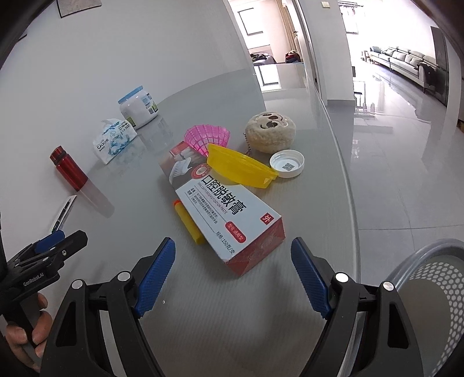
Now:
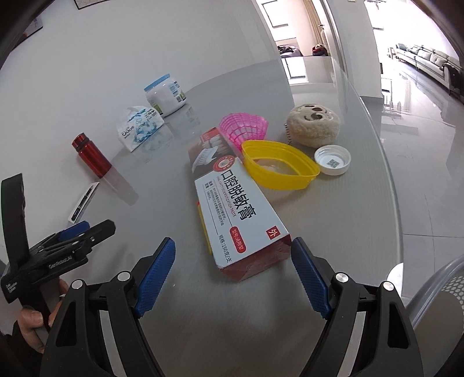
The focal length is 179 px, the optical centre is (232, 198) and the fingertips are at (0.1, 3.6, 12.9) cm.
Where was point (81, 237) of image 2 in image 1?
[53, 250]
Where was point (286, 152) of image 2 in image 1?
[243, 159]
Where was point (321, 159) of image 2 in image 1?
[277, 164]
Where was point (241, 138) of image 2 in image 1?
[204, 148]
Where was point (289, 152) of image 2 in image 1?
[246, 159]
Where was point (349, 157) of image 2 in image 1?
[303, 160]
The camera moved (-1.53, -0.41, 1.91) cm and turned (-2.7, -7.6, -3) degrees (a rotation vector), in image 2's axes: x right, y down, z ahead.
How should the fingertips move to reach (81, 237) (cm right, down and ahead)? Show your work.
Match in image 1: (53, 250)
Lens distortion: too large to triangulate
Depth ≈ 12.6 cm
Right of the camera ≈ -15.0 cm
Down from the camera ≈ 3.8 cm
From the fingertips = (right, down, depth) - fingertips = (-15.0, 3.8, 12.6) - (0.1, 3.6, 12.9) = (-15.1, 0.2, -0.3) cm
Between the fingers? no
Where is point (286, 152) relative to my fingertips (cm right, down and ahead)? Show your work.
Match in image 1: (243, 159)
Lens distortion: too large to triangulate
Depth ≈ 18.5 cm
Right of the camera ≈ 5.9 cm
Down from the camera ≈ -5.0 cm
From the fingertips = (right, down, depth) - fingertips = (5.9, -5.0, 18.5) - (0.1, 3.6, 12.9) = (5.8, -8.6, 5.6) cm
Between the fingers? no
